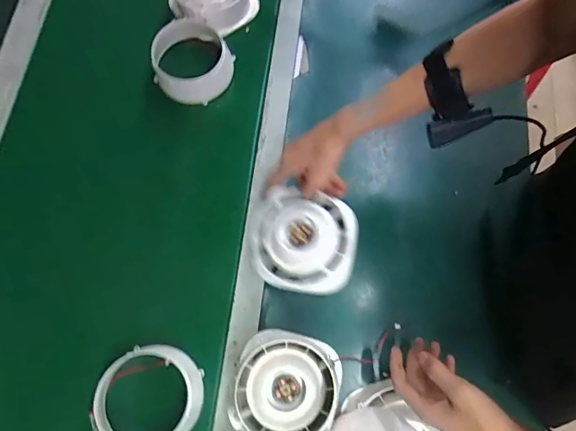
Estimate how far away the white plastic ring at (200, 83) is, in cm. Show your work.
Edges: (192, 19), (192, 105)
Physical size: about 14.1 cm
Size in the image = 105 - 19 = 86 px
Focal length: about 420 px
Depth = focal length * physical size / size in the image = 420 * 14.1 / 86 = 68.9 cm
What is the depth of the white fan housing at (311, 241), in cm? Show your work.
Edges: (293, 185), (293, 292)
Physical size: about 14.7 cm
Size in the image = 292 - 185 = 107 px
Depth = focal length * physical size / size in the image = 420 * 14.7 / 107 = 57.7 cm
